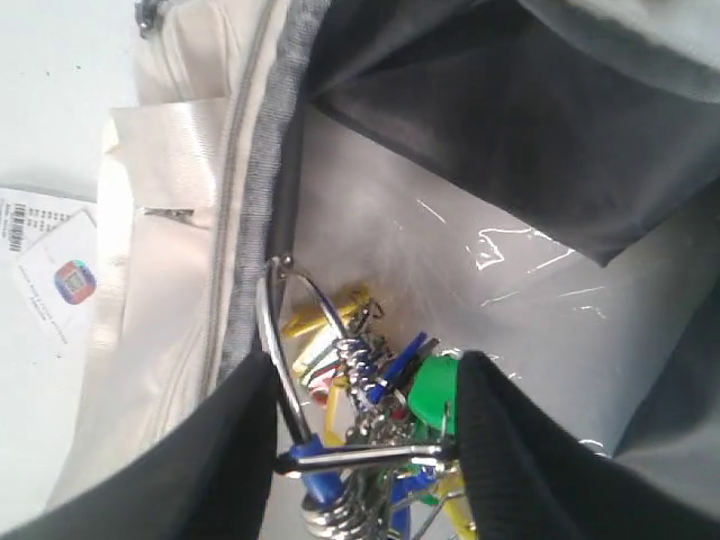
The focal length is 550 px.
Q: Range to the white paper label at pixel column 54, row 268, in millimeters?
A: 356mm.
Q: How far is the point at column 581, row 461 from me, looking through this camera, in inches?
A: 2.9in.
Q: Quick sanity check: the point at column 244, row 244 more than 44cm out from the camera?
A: No.
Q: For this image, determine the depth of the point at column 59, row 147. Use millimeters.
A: 364mm.
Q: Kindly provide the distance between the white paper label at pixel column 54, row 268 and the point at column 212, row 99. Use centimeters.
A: 23.6cm.
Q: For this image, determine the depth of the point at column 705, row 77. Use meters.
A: 0.128m.
